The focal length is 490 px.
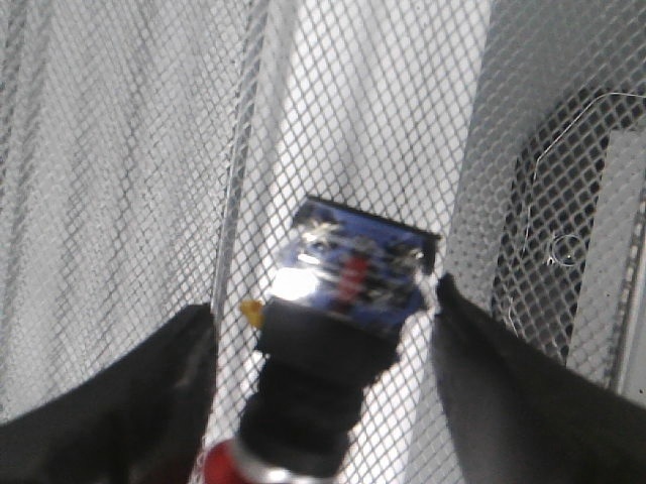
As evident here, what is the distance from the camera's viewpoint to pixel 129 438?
0.242 ft

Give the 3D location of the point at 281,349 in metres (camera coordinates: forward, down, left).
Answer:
(0.111, 0.029, 0.010)

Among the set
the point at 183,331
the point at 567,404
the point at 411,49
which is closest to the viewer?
the point at 567,404

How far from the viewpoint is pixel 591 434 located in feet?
0.214

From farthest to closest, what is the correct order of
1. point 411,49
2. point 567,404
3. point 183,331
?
point 411,49 > point 183,331 > point 567,404

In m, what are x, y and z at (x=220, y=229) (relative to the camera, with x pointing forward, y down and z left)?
(0.237, 0.005, 0.050)

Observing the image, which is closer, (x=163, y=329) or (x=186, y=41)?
(x=163, y=329)

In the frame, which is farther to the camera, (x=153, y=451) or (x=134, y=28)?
(x=134, y=28)

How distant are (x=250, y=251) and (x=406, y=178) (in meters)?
0.081

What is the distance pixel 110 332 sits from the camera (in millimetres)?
247

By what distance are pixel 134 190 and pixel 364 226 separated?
16.4 centimetres

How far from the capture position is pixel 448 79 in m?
0.221

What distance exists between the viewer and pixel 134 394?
7.6 cm

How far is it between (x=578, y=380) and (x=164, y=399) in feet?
0.219

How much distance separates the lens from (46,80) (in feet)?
0.781

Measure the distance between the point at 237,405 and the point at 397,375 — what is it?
0.081 meters

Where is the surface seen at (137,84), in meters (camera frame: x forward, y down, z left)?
(0.233, -0.064, 0.087)

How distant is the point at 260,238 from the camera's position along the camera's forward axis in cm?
23.6

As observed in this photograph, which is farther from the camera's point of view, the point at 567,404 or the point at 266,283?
the point at 266,283

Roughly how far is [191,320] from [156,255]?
5.70 inches

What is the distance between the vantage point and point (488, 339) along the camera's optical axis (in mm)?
92

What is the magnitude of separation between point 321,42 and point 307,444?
174 millimetres

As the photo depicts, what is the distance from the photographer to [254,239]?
0.236m
